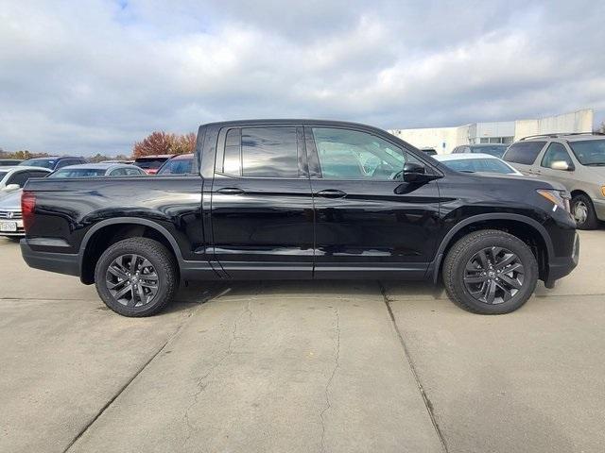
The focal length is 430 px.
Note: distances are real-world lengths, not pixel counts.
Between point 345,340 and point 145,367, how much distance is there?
5.29 ft

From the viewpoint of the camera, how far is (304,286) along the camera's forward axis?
16.3 feet

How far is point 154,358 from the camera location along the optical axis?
3418mm

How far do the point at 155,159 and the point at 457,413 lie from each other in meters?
14.5

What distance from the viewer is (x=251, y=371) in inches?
124

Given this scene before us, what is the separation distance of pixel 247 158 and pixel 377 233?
1446 mm

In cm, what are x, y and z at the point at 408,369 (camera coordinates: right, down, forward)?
(78, 106, 315)

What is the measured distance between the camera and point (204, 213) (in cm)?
401

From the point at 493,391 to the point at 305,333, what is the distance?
5.08ft

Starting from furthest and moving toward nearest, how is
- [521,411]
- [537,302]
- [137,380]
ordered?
1. [537,302]
2. [137,380]
3. [521,411]

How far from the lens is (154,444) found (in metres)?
2.41

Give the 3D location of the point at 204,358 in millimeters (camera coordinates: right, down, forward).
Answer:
(-771, 1040, 3367)

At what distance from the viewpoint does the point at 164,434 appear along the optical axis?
8.16ft

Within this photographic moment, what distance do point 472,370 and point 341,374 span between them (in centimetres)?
95

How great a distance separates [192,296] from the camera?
4.86 m

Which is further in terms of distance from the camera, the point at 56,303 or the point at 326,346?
the point at 56,303

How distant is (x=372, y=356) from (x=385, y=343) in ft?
0.84

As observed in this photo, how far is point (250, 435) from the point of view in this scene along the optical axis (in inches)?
96.9

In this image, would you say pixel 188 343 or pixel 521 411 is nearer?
pixel 521 411

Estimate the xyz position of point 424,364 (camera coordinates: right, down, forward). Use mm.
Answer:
(920, 1040, 3209)

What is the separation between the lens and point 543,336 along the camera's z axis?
3635mm

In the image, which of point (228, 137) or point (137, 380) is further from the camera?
point (228, 137)

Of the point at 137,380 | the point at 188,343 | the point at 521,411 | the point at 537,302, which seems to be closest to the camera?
the point at 521,411
